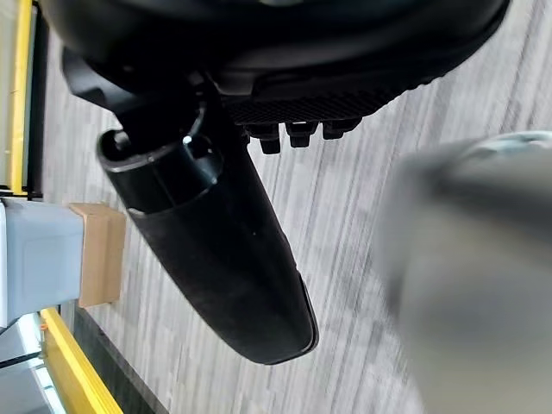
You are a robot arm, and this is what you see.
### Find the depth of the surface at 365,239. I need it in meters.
I'd say 0.642 meters.

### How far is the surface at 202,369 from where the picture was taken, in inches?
40.7 inches from the camera.

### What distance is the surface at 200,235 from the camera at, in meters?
Depth: 0.073 meters.

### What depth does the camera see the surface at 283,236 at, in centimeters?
It's roughly 9.5 centimeters from the lens.

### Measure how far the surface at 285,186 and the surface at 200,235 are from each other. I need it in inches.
That's roughly 29.1 inches.

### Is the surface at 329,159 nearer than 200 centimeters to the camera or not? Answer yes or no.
yes

